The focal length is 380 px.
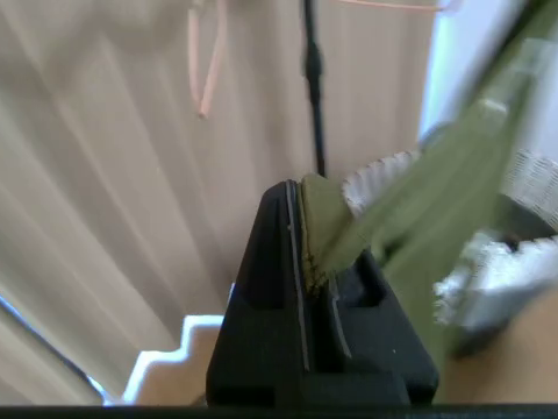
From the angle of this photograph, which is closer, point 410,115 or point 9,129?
point 9,129

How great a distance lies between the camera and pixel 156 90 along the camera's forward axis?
2.425 feet

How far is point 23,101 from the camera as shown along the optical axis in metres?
0.586

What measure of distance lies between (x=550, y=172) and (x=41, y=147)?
1084mm

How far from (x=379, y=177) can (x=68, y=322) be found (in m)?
0.810

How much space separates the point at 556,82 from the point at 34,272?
1.403 metres

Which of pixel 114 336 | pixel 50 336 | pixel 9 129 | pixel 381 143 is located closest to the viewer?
pixel 9 129

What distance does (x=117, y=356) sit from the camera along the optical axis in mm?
1008

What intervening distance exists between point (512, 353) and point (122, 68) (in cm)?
113.1

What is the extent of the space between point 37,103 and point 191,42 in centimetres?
29.5

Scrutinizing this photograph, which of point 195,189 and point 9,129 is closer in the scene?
point 9,129

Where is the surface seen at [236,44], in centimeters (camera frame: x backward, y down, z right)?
(-77.7, -34.0, -8.9)

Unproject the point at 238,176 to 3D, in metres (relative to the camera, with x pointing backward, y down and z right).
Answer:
(-0.954, -0.085, -0.103)

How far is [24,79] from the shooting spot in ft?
1.935

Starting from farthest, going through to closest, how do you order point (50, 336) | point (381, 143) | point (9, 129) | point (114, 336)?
point (381, 143) > point (114, 336) > point (50, 336) > point (9, 129)

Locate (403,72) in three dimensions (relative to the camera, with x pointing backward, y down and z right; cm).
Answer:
(-123.3, -44.2, 40.0)

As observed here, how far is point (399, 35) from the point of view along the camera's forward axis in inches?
43.98

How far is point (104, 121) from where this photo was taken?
686 millimetres

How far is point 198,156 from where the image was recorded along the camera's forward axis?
877mm

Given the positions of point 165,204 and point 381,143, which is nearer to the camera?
point 165,204

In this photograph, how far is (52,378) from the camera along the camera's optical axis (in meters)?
0.862

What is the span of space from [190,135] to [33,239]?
37.8cm

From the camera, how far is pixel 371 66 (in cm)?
109.3
